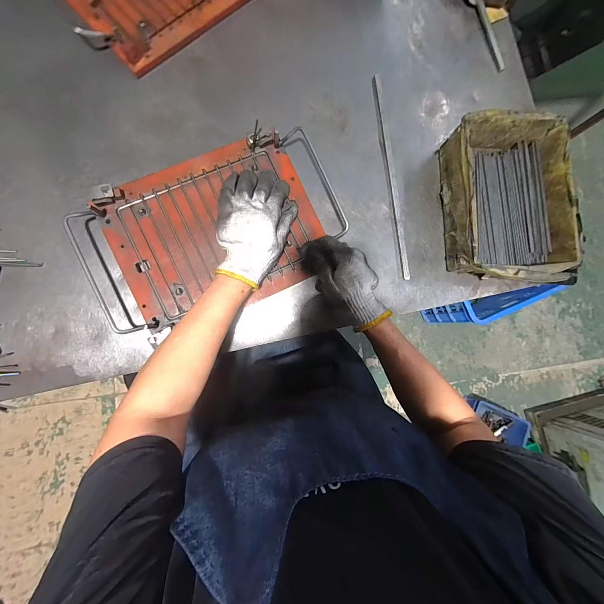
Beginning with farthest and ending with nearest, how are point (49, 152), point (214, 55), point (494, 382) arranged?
point (494, 382)
point (214, 55)
point (49, 152)

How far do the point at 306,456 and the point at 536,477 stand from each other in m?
0.21

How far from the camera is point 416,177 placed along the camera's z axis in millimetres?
471

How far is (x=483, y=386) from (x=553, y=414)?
27.6 centimetres

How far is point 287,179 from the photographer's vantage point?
43.7 centimetres

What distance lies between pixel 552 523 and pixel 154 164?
0.60 meters

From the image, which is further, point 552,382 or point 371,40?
point 552,382

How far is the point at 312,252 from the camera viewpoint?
1.237ft

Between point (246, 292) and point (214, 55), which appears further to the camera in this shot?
point (214, 55)

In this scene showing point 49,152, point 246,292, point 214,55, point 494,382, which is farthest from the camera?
point 494,382

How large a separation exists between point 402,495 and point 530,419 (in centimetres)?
134.7

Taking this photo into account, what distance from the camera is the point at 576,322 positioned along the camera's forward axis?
125.9 cm

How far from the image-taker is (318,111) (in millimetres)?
465

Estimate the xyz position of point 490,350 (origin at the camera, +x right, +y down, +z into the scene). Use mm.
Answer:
(836, 215, 1210)

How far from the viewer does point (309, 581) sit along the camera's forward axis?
0.16 m

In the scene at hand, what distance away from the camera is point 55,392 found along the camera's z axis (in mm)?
1041

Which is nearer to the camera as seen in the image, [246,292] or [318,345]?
[246,292]

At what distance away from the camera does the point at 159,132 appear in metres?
0.43

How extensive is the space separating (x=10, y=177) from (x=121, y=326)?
27.2 centimetres

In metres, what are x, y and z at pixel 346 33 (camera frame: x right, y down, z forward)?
(0.078, -0.471, 0.478)

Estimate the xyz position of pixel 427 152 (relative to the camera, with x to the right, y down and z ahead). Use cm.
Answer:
(22.2, -26.5, 48.2)

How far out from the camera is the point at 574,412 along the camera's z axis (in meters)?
1.13

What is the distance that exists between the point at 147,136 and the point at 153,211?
0.404 ft
